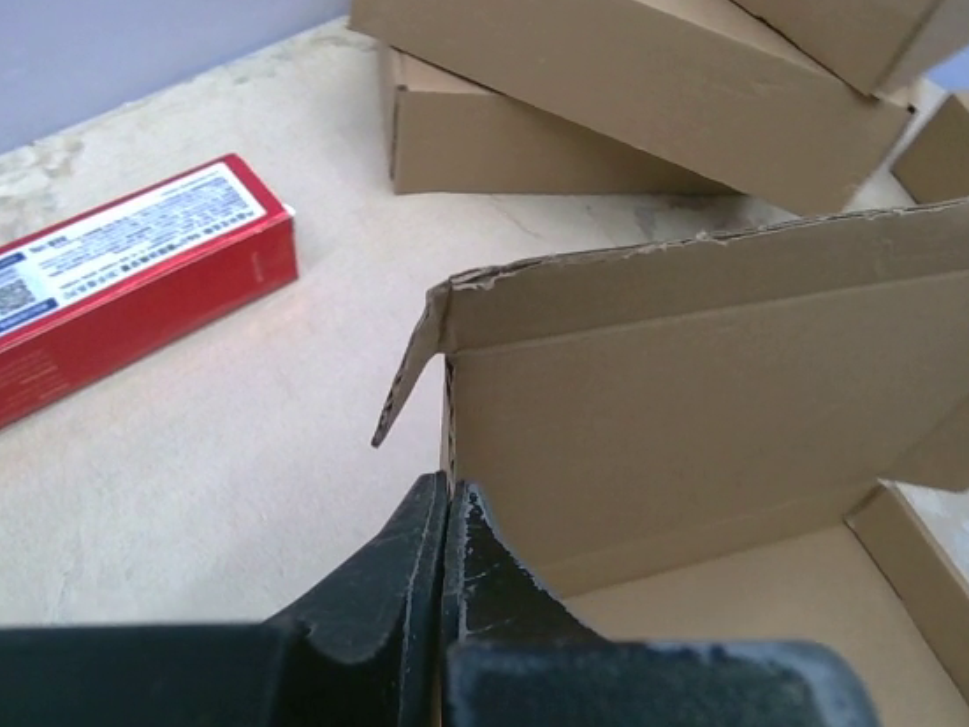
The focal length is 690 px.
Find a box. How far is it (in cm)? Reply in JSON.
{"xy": [39, 317], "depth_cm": 25.4}
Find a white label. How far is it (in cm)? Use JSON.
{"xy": [4, 294], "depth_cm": 25.6}
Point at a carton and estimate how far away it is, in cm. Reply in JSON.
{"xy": [461, 138], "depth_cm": 35.4}
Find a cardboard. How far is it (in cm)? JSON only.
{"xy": [621, 44], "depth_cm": 30.1}
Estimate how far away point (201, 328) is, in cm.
31.0
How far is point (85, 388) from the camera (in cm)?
28.5
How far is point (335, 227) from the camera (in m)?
0.35
